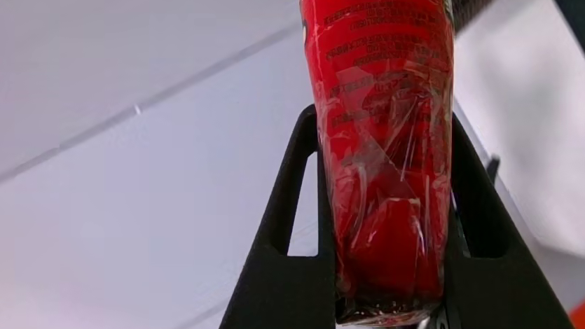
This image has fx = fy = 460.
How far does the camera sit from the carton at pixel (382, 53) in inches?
~3.3 in.
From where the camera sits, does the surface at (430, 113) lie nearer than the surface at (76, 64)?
Yes.
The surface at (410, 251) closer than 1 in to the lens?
No.
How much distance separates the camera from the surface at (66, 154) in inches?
~31.7 in.
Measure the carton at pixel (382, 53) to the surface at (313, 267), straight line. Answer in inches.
~1.6 in.
